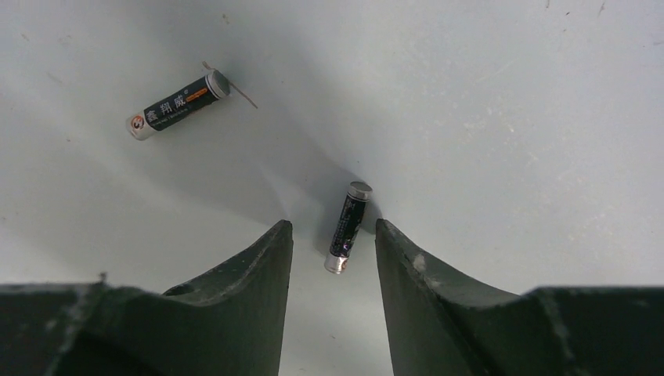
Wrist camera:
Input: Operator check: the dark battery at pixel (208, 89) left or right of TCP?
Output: left
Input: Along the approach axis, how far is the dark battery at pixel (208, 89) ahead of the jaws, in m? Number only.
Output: 0.02
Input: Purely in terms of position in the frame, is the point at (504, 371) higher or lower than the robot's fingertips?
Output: lower
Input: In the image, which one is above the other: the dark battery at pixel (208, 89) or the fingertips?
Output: the dark battery at pixel (208, 89)
